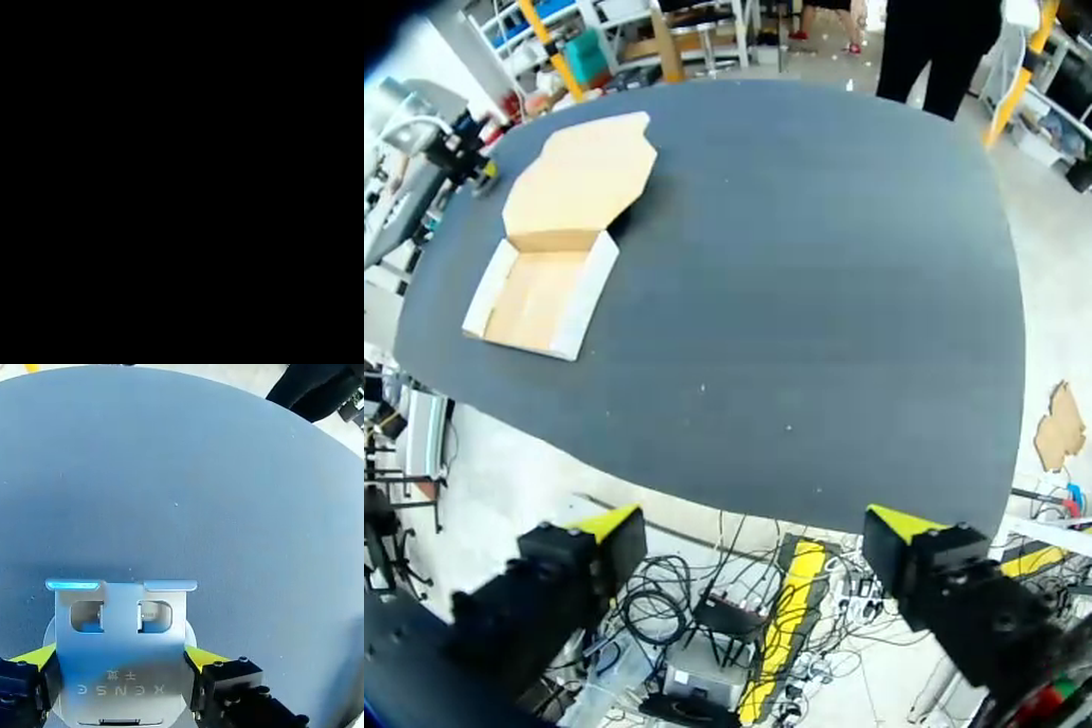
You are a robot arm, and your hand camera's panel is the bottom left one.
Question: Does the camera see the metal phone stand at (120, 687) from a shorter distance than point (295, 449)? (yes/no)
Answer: yes

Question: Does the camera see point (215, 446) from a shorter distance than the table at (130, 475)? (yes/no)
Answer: no

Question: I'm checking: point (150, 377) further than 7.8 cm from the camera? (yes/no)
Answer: yes

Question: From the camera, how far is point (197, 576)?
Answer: 15 cm

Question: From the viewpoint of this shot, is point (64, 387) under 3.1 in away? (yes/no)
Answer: no

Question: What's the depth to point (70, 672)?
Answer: 8 cm

